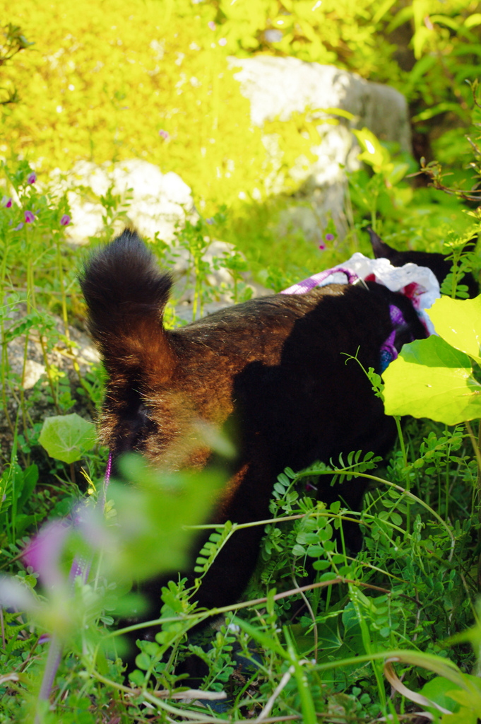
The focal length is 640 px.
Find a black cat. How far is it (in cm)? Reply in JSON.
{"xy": [246, 387], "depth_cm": 52.8}
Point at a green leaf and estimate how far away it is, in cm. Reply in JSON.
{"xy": [67, 436], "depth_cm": 63.9}
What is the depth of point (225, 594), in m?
0.521
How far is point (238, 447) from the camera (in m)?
0.518
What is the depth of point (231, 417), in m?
0.517
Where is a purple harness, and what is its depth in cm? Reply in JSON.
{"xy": [356, 279], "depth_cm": 68.8}
